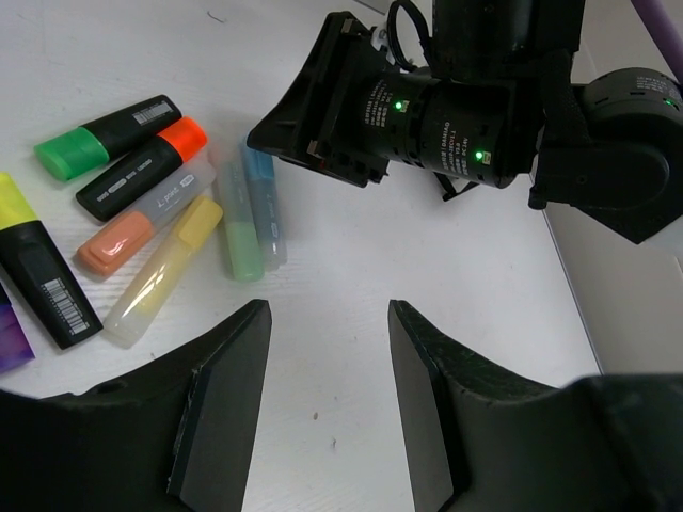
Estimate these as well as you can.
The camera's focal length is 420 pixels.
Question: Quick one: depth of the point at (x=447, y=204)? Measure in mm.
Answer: around 544 millimeters

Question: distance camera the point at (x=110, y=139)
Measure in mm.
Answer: around 275 millimeters

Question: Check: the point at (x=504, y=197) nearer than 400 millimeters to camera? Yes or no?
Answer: no

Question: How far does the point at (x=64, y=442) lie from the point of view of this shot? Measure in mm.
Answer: around 47 millimeters

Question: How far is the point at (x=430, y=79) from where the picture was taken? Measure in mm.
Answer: around 241 millimeters

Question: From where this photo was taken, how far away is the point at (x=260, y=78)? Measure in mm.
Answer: around 403 millimeters

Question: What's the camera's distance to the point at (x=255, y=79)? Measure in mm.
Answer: around 397 millimeters

